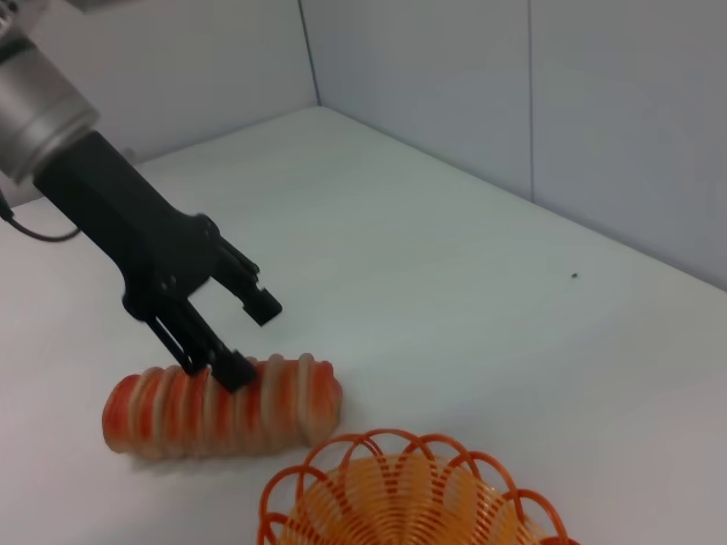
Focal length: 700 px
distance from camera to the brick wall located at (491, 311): not in the image
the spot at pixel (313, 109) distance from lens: 102 cm
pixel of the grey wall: (477, 90)
